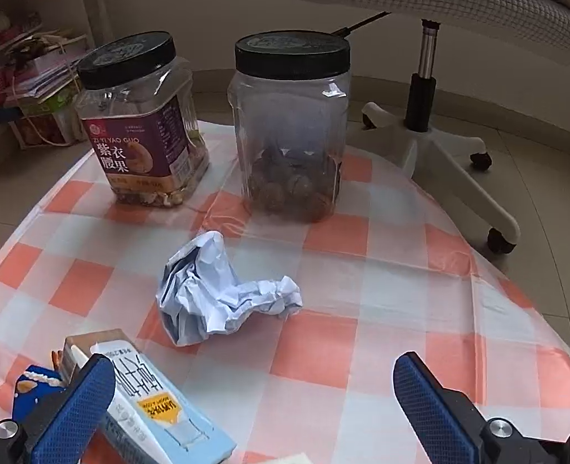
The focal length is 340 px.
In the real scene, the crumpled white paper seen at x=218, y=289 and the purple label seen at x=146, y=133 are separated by sixteen centimetres, point to point.
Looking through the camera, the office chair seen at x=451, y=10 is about twenty-seven centimetres away.
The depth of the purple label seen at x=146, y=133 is twenty-eight centimetres.
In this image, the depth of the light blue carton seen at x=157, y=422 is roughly sixteen centimetres.
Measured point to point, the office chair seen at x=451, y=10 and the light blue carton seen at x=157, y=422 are forty-three centimetres apart.
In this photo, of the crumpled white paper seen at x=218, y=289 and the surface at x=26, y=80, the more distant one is the surface at x=26, y=80.
